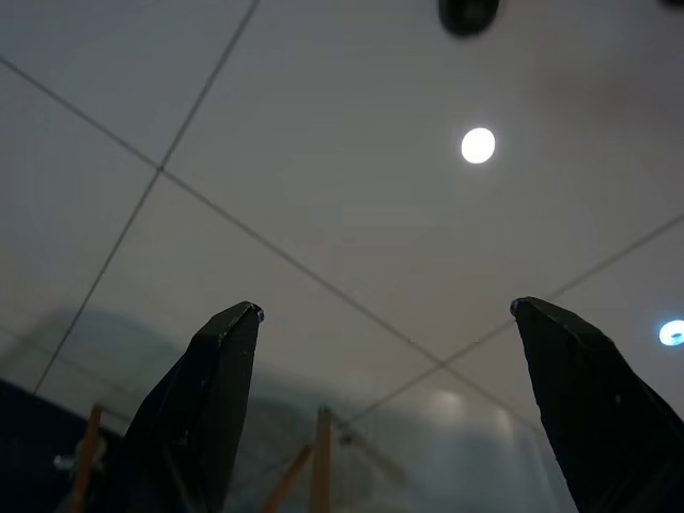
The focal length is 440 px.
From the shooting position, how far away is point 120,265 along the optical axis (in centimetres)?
78.7

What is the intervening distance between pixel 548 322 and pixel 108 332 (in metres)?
0.957

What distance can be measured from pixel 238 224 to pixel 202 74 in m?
0.229

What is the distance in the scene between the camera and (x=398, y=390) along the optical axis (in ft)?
2.896

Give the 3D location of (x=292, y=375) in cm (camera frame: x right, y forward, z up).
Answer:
(-11.1, 88.5, -25.2)

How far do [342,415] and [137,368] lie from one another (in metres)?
0.457

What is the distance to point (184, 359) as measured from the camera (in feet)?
0.272

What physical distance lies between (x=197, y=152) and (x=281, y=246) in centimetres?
19.3

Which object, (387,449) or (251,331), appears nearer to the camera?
(251,331)

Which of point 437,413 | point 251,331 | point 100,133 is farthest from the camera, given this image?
point 437,413

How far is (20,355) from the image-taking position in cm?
96.1

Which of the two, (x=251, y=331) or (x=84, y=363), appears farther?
(x=84, y=363)

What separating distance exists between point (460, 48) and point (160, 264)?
1.950 feet

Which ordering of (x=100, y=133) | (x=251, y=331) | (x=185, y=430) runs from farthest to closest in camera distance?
(x=100, y=133), (x=251, y=331), (x=185, y=430)

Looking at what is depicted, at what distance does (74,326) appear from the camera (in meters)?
0.880

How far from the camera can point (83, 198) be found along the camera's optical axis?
2.409 ft

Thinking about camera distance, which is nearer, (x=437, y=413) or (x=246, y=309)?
(x=246, y=309)

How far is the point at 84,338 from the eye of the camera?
898mm

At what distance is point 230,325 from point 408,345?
0.754 metres

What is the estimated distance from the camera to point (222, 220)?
0.700 meters

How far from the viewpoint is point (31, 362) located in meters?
0.976

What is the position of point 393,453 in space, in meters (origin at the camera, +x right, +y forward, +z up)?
(0.112, 1.024, -0.479)

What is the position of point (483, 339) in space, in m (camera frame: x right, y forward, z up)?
(0.250, 0.789, -0.159)
